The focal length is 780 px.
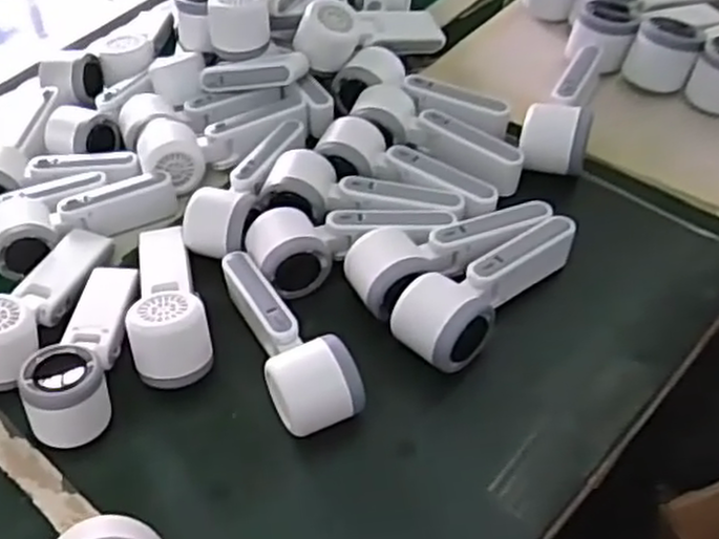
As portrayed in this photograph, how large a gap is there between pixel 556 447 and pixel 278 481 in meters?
0.190

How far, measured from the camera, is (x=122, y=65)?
81.7cm

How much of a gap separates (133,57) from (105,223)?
9.33 inches

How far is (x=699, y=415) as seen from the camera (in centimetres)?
118.8

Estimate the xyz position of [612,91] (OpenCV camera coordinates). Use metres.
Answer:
(0.240, -0.172, 0.810)

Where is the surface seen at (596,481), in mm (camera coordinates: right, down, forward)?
(151, 139, 531)

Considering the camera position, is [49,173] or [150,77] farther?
[150,77]

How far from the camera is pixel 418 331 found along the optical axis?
22.26 inches

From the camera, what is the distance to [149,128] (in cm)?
72.2

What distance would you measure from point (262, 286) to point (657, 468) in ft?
2.906

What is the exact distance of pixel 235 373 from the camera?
0.585 m

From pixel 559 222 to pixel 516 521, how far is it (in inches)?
9.54

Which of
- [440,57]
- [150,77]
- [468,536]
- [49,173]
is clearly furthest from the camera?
[440,57]

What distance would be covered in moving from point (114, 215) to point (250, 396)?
220 millimetres

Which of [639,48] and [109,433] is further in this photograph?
[639,48]

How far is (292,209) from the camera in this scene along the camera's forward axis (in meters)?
0.641

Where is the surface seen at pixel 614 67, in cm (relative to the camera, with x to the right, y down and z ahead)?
(24.2, -19.5, 81.2)

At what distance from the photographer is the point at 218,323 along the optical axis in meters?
0.619

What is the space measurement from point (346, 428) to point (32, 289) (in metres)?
0.274

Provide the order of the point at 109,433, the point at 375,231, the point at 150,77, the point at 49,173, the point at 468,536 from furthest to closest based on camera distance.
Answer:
the point at 150,77 → the point at 49,173 → the point at 375,231 → the point at 109,433 → the point at 468,536

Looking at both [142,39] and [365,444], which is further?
[142,39]

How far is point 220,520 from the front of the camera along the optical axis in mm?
512

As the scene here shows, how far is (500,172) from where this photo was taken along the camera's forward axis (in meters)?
0.693
